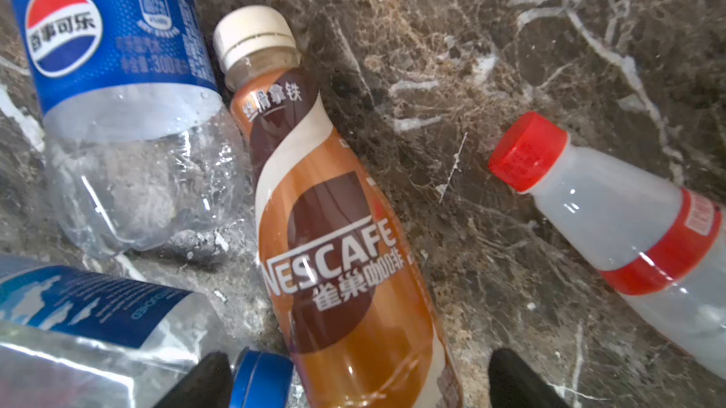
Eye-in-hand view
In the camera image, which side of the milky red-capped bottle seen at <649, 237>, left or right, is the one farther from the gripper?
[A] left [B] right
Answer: B
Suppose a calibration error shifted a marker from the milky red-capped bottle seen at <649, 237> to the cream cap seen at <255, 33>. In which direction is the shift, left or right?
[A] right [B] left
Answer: B
